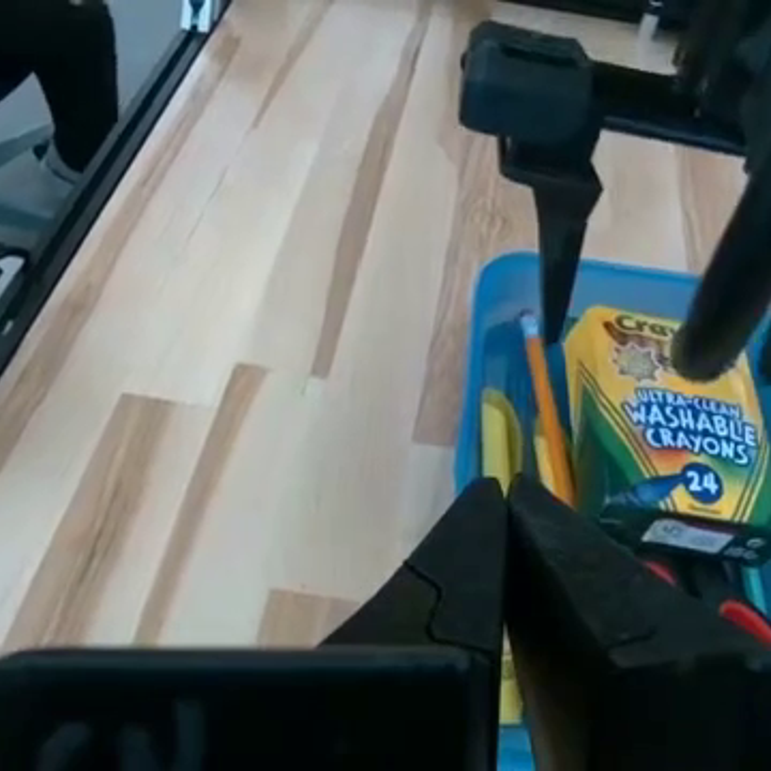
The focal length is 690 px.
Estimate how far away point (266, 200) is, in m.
0.39
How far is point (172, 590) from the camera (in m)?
0.26
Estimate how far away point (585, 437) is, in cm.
26.3
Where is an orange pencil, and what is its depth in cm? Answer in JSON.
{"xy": [549, 418], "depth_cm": 28.8}
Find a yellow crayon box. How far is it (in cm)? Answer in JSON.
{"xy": [669, 431], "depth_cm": 25.7}
